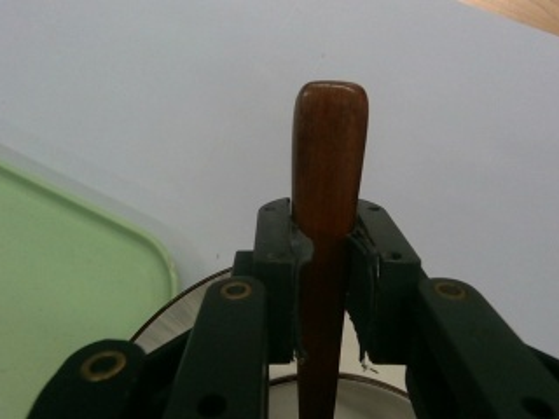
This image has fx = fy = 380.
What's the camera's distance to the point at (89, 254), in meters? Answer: 0.192
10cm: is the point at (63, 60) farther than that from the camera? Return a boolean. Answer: True
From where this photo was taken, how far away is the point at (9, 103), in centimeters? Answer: 22.4
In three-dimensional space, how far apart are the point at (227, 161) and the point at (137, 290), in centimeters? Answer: 8.4
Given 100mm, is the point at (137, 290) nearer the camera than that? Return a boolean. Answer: False
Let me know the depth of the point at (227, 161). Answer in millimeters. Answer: 217
